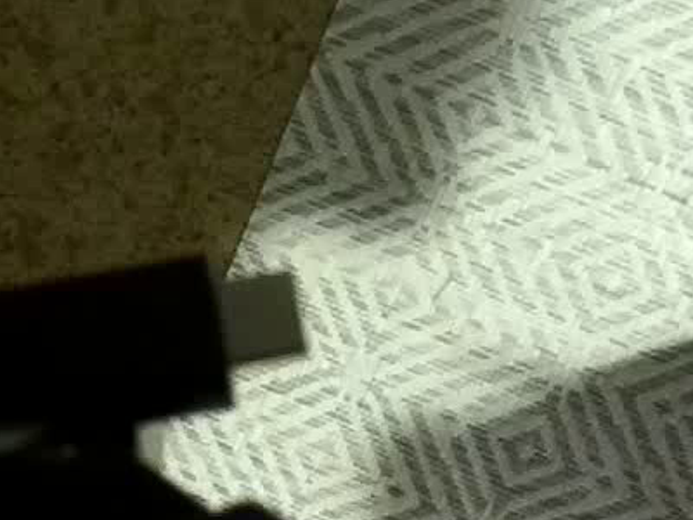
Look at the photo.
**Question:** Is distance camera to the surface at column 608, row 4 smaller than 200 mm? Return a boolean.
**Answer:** false

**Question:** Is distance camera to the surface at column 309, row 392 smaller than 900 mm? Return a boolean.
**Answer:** true

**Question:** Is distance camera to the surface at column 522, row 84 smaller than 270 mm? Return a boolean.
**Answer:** false

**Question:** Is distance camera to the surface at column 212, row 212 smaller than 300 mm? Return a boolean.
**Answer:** false

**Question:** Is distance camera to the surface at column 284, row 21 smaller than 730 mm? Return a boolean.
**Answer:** true

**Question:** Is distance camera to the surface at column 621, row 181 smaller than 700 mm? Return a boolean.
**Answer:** true

